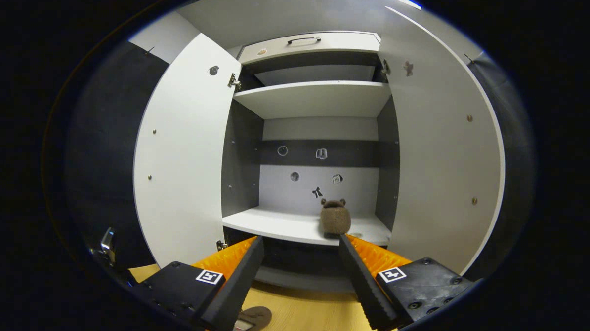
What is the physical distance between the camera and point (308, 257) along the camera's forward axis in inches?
20.13

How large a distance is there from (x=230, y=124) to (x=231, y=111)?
52mm

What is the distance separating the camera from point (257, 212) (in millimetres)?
554

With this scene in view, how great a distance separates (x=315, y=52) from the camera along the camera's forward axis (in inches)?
14.97

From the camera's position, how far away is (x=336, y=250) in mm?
561

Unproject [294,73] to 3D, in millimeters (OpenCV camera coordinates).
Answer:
(-4, -432, 543)

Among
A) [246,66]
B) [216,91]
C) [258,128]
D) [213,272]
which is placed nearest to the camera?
[213,272]

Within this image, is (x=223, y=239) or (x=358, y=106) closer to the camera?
(x=223, y=239)

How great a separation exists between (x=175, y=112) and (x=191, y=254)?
1.272 feet

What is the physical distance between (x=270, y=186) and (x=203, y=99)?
0.475 metres

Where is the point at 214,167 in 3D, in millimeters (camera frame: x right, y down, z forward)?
(-224, 5, 396)

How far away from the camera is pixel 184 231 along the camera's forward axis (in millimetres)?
270

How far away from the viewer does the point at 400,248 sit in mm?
217

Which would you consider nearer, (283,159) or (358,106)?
(358,106)

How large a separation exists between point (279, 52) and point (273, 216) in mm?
650

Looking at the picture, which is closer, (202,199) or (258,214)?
(202,199)

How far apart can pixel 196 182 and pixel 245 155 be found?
0.257 metres

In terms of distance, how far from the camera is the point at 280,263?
0.459 metres

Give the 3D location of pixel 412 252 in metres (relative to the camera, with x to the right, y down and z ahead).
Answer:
(0.198, 0.167, 0.169)

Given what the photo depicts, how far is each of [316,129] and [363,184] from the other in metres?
0.315

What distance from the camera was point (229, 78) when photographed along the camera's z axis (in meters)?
0.405

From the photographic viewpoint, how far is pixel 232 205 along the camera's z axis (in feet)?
1.597

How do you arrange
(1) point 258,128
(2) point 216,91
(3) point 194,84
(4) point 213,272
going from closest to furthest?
(4) point 213,272 < (3) point 194,84 < (2) point 216,91 < (1) point 258,128
